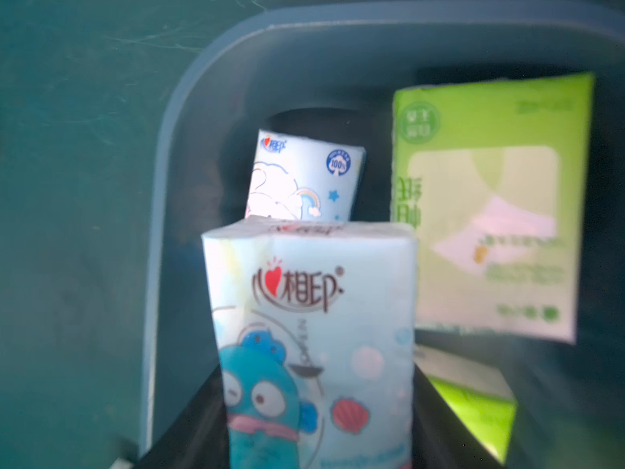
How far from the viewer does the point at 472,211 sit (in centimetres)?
8.6

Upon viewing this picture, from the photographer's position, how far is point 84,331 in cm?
20.5

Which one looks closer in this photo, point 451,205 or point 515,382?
point 451,205

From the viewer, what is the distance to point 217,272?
0.06m

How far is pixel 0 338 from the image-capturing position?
23.0 centimetres

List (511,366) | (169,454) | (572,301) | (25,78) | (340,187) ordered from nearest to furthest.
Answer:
(169,454)
(572,301)
(340,187)
(511,366)
(25,78)

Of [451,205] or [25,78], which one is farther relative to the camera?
[25,78]

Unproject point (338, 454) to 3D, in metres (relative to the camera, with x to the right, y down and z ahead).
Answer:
(0.006, 0.050, 0.069)

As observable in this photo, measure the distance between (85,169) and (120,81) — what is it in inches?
2.50

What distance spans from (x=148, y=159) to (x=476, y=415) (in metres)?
0.22

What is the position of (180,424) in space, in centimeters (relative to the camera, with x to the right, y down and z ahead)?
(-3.0, 4.1, 6.4)

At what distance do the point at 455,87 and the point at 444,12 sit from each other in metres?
0.02

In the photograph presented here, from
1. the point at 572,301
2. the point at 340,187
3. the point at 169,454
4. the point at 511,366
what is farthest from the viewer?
the point at 511,366

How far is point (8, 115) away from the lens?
199 millimetres

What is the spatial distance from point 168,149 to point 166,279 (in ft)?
0.15

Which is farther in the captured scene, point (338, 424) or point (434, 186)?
point (434, 186)

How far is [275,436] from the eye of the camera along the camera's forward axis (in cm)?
6.9

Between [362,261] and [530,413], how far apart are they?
149 millimetres

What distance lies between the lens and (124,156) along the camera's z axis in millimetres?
178

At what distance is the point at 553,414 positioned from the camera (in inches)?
5.48

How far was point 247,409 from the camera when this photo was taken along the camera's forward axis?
0.07 meters

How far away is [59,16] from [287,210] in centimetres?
21.9

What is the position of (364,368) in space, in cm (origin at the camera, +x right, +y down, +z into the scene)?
(1.2, 2.9, 6.5)
